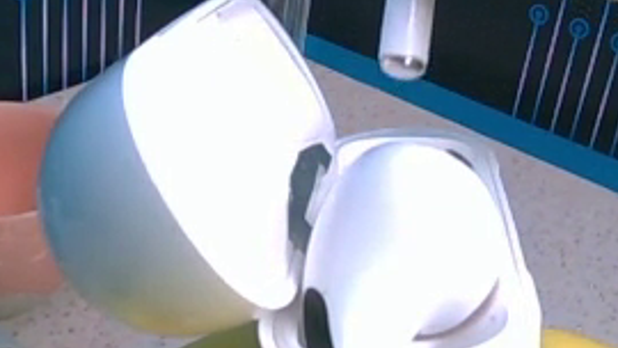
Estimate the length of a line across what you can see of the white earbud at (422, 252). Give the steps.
Actual span: about 1.5 cm
Endpoints: (307, 252), (506, 252)
Span in pixels = 506 - 307 = 199 px
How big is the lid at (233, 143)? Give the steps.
Actual span: about 2.5 cm
Endpoints: (208, 1), (263, 310)
Span in pixels = sqrt((263 - 208)^2 + (310 - 1)^2) = 314 px
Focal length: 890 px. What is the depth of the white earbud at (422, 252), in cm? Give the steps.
Distance = focal length * actual span / span in pixels = 890 * 1.5 / 199 = 6.7 cm
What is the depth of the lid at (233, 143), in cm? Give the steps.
Distance = focal length * actual span / span in pixels = 890 * 2.5 / 314 = 7.1 cm
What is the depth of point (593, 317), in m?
0.53
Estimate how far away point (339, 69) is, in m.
0.83
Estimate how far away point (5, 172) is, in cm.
49.0
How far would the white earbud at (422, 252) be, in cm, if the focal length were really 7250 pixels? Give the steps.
Distance = focal length * actual span / span in pixels = 7250 * 1.5 / 199 = 54.6 cm
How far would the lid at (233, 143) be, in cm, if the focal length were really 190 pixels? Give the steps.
Distance = focal length * actual span / span in pixels = 190 * 2.5 / 314 = 1.5 cm
